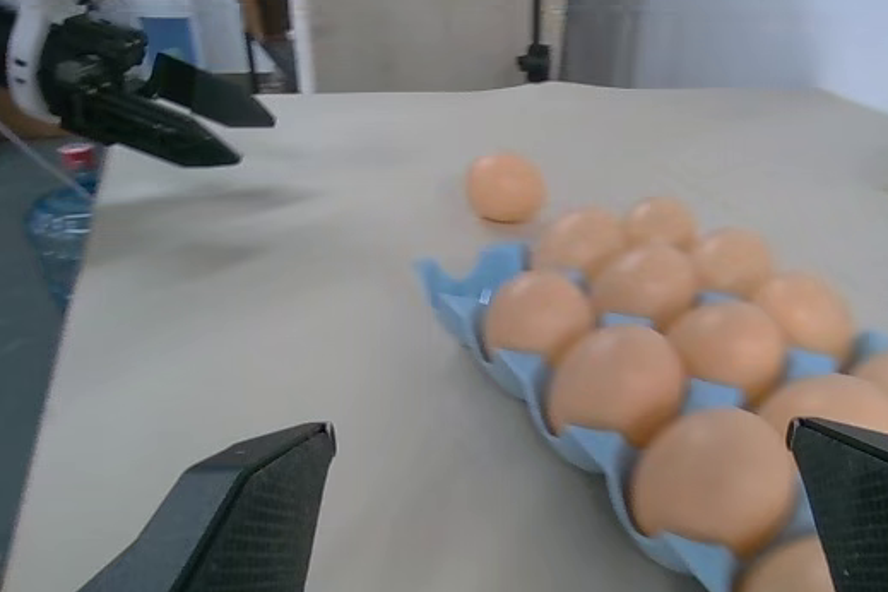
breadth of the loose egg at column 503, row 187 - 50 mm
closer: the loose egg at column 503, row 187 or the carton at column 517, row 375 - the carton
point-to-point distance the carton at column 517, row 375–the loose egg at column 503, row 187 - 204 mm
